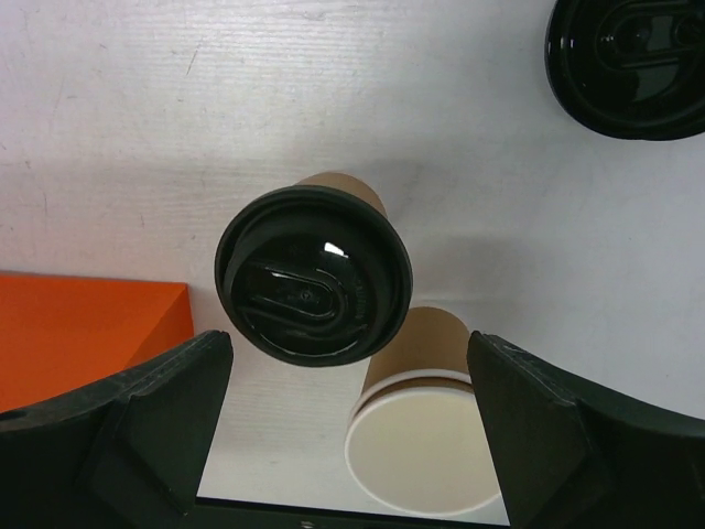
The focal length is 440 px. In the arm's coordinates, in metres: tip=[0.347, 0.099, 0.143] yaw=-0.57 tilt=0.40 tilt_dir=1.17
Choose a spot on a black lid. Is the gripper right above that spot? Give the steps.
Black lid: pixel (314, 269)
Going straight down, the gripper lands at: (348, 273)
Gap right in the picture ≈ -0.014 m
Gap up in the picture ≈ 0.001 m
Picture right, in the arm's axes = (cos(yaw), sin(yaw)) = (cos(-0.57), sin(-0.57)) = (0.842, -0.540)
Picture up, in the arm's axes = (-sin(yaw), cos(yaw)) = (0.540, 0.842)
Move = gap right × picture right + gap up × picture up = -0.014 × (0.842, -0.540) + 0.001 × (0.540, 0.842) = (-0.011, 0.008) m
Target = tip + move = (0.347, 0.099) + (-0.011, 0.008) = (0.336, 0.107) m
Length of the move = √((-0.011)² + 0.008²) = 0.014 m
Lined up (within 0.02 m)? 0.014 < 0.02, so yes
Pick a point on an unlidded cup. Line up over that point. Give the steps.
Unlidded cup: pixel (416, 449)
Going straight down, the gripper lands at: (348, 273)
Gap right in the picture ≈ 0.035 m
Gap up in the picture ≈ -0.097 m
Picture right, in the arm's axes = (cos(yaw), sin(yaw)) = (cos(-0.57), sin(-0.57)) = (0.842, -0.540)
Picture up, in the arm's axes = (-sin(yaw), cos(yaw)) = (0.540, 0.842)
Move = gap right × picture right + gap up × picture up = 0.035 × (0.842, -0.540) + (-0.097) × (0.540, 0.842) = (-0.023, -0.101) m
Target = tip + move = (0.347, 0.099) + (-0.023, -0.101) = (0.324, -0.002) m
Length of the move = √((-0.023)² + (-0.101)²) = 0.104 m
Lined up already (within 0.02 m)? 0.104 ≥ 0.02, so no
